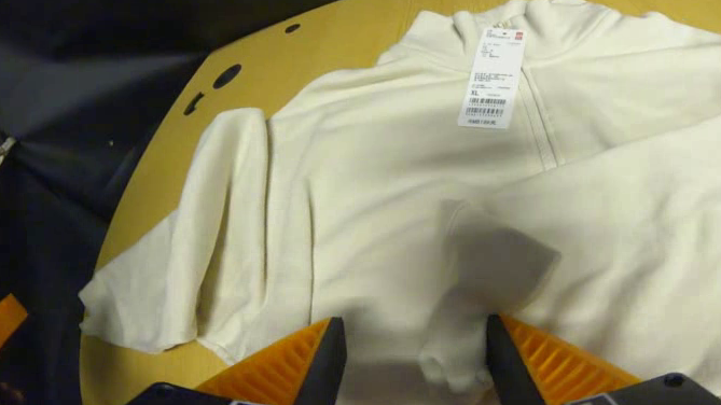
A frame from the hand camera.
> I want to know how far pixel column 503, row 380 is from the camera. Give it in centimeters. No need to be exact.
10 centimeters.
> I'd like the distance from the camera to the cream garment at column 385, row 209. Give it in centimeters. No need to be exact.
21 centimeters.
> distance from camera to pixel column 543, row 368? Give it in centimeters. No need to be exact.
9 centimeters.
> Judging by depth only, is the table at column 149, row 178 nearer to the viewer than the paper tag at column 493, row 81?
Nope.
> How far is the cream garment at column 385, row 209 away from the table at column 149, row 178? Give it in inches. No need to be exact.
15 inches.
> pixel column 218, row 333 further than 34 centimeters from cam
Nope.
